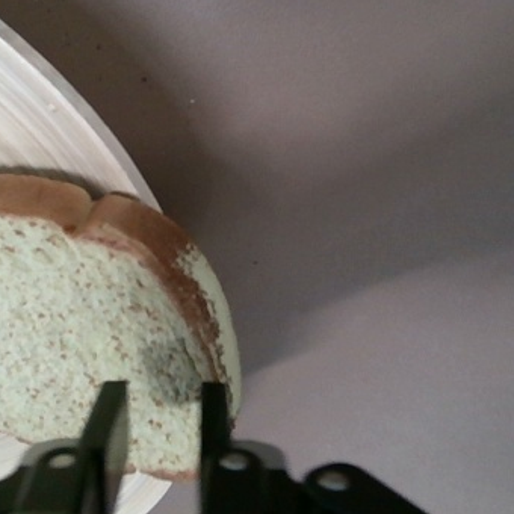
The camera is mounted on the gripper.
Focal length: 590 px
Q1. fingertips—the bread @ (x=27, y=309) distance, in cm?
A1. It's 5 centimeters.

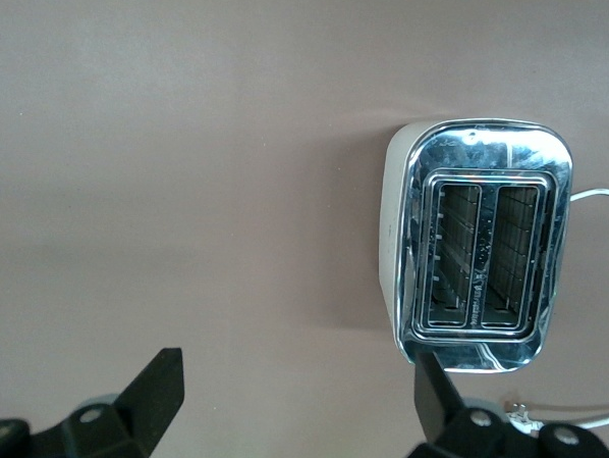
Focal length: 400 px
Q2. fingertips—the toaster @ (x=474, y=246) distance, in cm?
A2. It's 25 centimeters.

